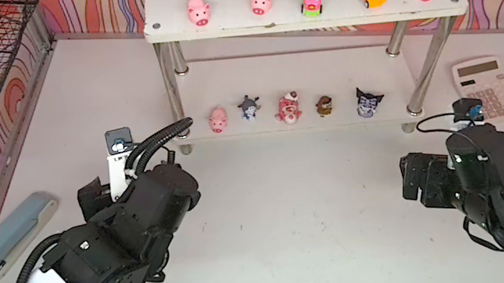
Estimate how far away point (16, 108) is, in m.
1.144
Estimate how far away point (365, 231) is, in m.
0.921
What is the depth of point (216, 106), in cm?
99.8
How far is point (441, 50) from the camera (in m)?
0.855
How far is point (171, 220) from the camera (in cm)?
57.5
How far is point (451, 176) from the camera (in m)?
0.660
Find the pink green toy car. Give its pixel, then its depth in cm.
(311, 6), 74.9 cm
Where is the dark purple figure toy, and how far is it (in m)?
(367, 102), 0.962 m
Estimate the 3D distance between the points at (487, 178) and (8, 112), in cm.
97.7
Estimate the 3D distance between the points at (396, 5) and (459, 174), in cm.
30.8
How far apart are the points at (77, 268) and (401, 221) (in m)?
0.617
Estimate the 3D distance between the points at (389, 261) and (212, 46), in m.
0.626
